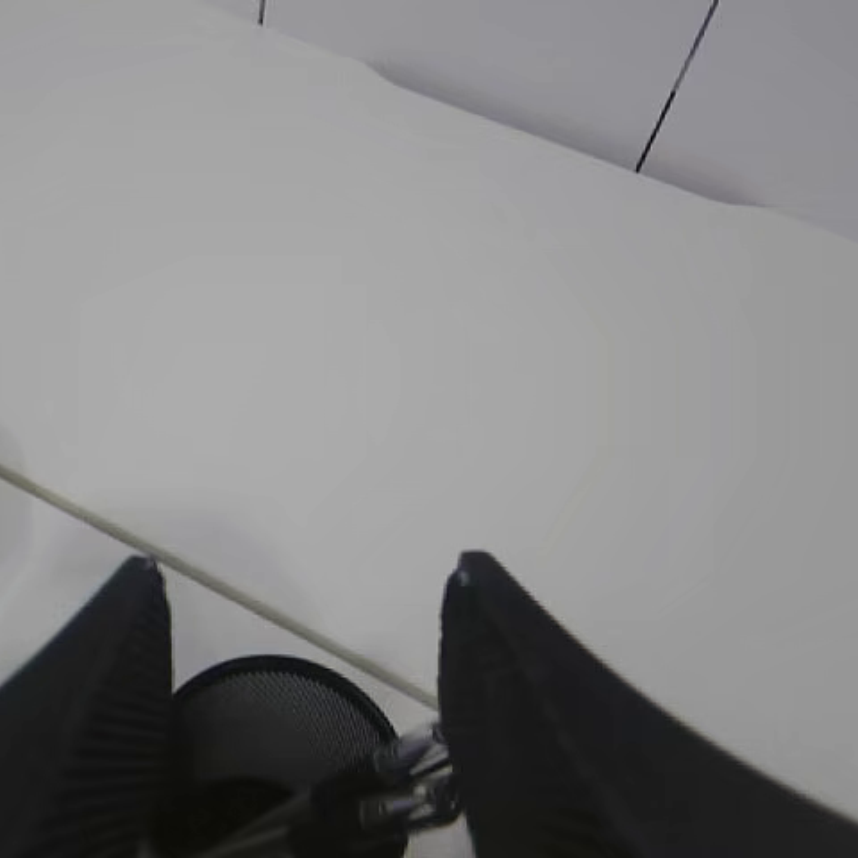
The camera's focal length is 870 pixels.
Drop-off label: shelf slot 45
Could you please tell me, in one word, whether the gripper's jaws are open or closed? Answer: Open
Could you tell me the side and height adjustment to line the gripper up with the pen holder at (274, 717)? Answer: 0.8 centimeters to the left; 16.0 centimeters down
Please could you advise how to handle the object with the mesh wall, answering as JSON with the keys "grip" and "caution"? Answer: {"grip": "hold it gently by the rim or side", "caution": "keep it upright and avoid denting the mesh"}
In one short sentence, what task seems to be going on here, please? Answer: The gripper seems to be putting a slim, pen-like item into a round container or taking one out.
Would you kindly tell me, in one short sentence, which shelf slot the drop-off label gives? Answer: The drop-off label gives shelf slot 45.
